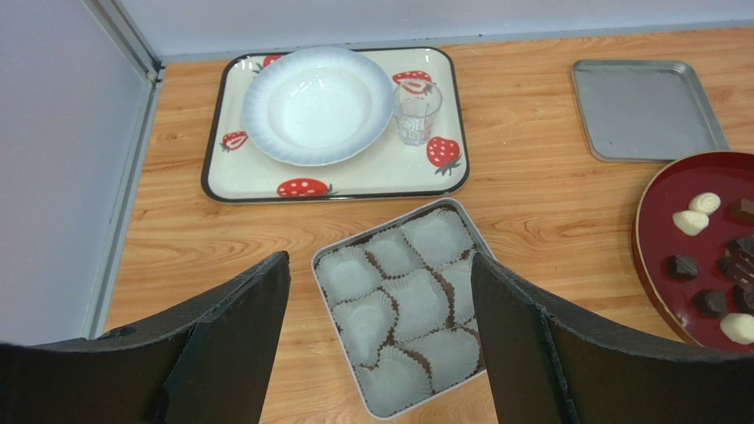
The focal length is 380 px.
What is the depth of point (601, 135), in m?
0.54
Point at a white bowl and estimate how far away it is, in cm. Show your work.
Pixel: (318, 100)
Edges: (242, 106), (392, 106)
Size in pixels = 392 − 242 = 150 px
Real size ≈ 20.6 cm
Depth = focal length × real size / size in pixels = 380 × 20.6 / 150 = 52.2 cm
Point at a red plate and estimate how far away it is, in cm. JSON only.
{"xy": [716, 172], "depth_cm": 50.7}
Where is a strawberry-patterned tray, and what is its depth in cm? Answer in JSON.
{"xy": [396, 169], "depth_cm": 51.9}
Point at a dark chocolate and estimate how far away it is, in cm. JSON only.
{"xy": [710, 302], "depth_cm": 41.8}
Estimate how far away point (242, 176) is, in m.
0.52
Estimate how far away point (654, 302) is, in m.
0.43
